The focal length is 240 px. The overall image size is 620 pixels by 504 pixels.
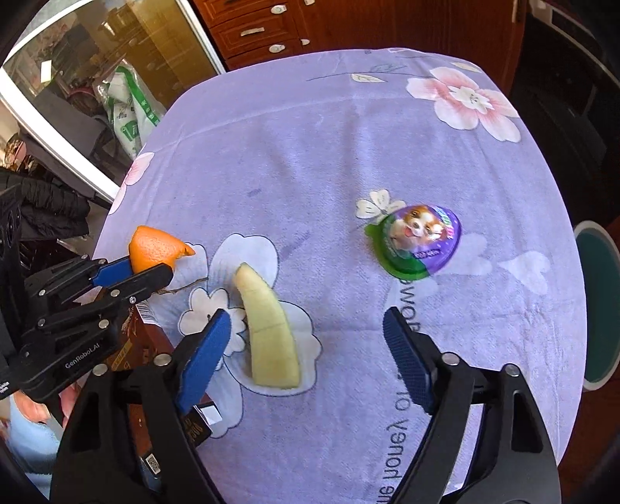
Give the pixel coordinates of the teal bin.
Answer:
(596, 302)

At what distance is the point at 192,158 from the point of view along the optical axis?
0.254 meters

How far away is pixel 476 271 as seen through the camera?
5.34 inches

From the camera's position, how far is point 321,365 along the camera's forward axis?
0.139 m

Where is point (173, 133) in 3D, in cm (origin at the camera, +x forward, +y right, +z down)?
(30.3, -21.4, -18.6)

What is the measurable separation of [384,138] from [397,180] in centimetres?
5.2

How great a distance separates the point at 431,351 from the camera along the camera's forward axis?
73 mm

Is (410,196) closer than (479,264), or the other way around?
(479,264)

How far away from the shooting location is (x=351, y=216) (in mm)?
174

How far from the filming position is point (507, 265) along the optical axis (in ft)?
0.425

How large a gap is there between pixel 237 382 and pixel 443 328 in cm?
14.5

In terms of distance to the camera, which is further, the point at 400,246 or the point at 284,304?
the point at 284,304

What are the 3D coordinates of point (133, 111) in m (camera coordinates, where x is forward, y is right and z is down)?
(0.716, -0.778, -0.624)

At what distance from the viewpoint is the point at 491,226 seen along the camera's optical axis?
14.4 centimetres

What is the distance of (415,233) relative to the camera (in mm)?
134

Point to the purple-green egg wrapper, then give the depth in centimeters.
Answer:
[416, 240], 13.3 centimeters

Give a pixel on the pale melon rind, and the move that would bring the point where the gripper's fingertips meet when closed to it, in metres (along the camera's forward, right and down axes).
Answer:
(267,333), offset (0.017, -0.027, 0.017)

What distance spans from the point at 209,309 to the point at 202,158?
178 millimetres

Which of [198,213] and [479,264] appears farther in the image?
[198,213]

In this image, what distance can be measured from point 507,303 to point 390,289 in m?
0.092
